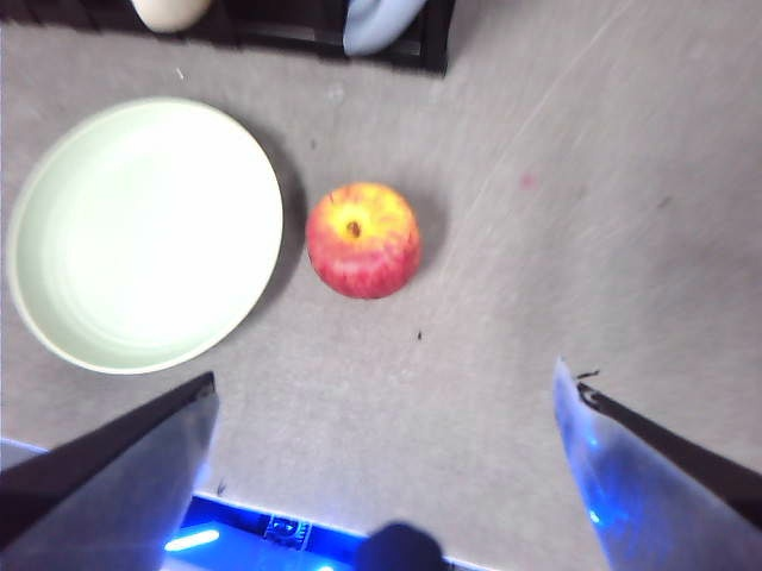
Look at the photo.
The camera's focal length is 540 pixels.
When the green plate @ 144,233 is moved to the apple @ 363,238, does it go right or left in the photo?

right

Does 42 centimetres of forward motion overshoot the apple @ 363,238, in terms of where the gripper's fingertips end up? Yes or no?

yes

Is 13 centimetres forward too far, in the sense that the gripper's fingertips would go past the green plate @ 144,233? Yes or no?

no

